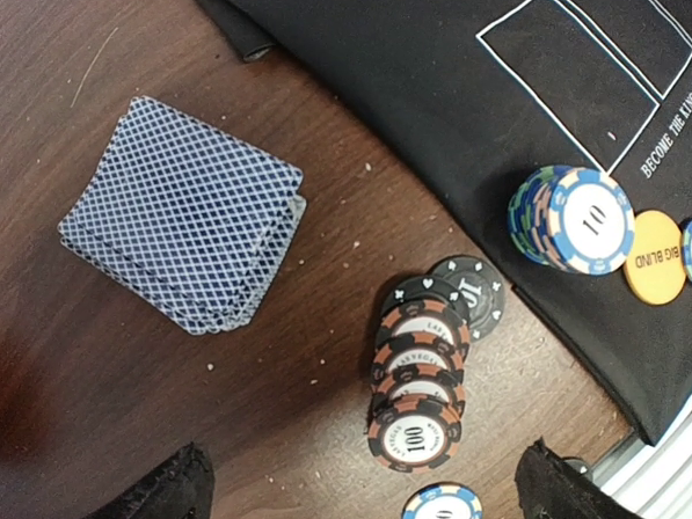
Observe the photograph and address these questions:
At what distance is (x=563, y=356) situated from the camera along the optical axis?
0.529 ft

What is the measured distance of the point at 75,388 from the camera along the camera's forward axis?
16.9 cm

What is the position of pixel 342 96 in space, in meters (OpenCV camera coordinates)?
(-0.002, -0.072, 0.164)

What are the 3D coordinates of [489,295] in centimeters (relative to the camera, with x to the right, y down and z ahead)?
(6.3, 1.6, 16.3)

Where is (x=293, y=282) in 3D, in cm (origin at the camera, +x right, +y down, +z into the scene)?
(-2.3, 1.0, 16.8)

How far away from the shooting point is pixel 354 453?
0.162m

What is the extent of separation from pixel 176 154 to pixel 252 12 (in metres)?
0.081

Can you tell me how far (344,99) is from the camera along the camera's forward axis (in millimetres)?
164

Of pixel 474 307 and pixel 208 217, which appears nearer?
pixel 208 217

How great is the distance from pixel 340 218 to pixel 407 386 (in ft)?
0.249

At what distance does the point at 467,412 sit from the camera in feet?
0.530

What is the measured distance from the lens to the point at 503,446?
160 millimetres

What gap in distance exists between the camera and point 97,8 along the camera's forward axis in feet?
0.597

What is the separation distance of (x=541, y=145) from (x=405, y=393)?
0.129 meters

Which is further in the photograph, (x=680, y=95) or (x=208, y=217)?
(x=680, y=95)

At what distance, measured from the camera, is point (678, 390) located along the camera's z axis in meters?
0.143

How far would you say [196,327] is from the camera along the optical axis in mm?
137

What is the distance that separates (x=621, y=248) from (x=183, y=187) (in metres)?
0.170

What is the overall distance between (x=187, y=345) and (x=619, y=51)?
282 mm

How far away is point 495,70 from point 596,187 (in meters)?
0.079
